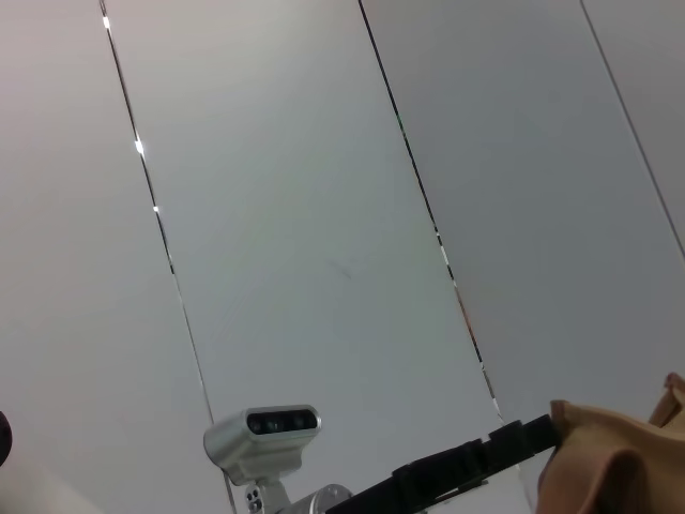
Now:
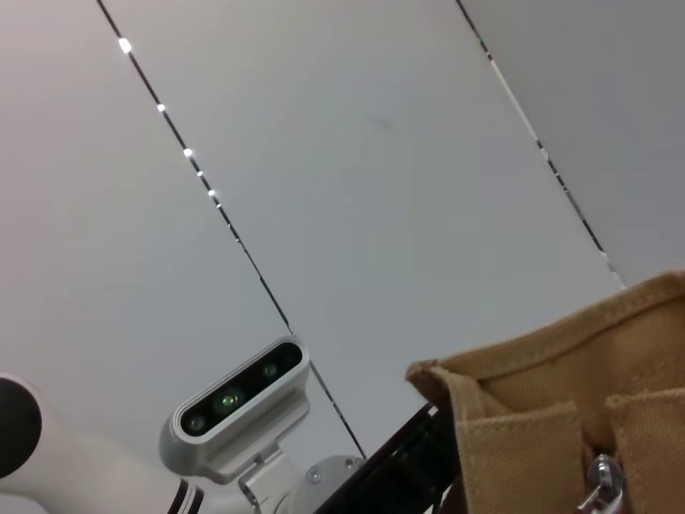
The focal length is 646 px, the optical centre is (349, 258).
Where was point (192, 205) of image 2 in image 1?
[165, 293]
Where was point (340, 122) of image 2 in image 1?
[314, 258]
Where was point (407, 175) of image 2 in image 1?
[359, 317]
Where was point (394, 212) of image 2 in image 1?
[340, 347]
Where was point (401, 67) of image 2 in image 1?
[374, 229]
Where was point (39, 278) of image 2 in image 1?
[2, 322]
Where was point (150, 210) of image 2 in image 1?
[126, 288]
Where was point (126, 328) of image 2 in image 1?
[68, 390]
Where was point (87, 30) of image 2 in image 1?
[121, 125]
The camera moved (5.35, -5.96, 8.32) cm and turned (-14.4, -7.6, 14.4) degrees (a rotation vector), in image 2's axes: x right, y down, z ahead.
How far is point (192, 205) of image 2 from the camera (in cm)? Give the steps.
In image 1: (165, 293)
Lens distortion: small
Corrected for the turn = (165, 293) rotated by (14.4, 7.6, -14.4) degrees = (247, 165)
Shift in x = 247 - 192 = 55 px
Pixels from centre = 247 - 349 = -102 px
Depth = (focal length * move right - pixels from centre * move ahead) / shift = (646 * 5.35 - (-102) * 8.32) / 55 = (3456.1 - (-848.64)) / 55 = 4304.74 / 55 = 78.3 cm
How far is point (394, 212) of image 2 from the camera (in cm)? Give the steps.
In image 1: (340, 347)
Lens distortion: small
Corrected for the turn = (340, 347) rotated by (14.4, 7.6, -14.4) degrees = (428, 174)
Shift in y = 174 - 212 = -38 px
Pixels from centre = 174 - 258 = -84 px
Depth = (focal length * move down - pixels from centre * move ahead) / shift = (646 * (-5.96) - (-84) * 8.32) / (-38) = (-3850.16 - (-698.88)) / (-38) = -3151.28 / (-38) = 82.9 cm
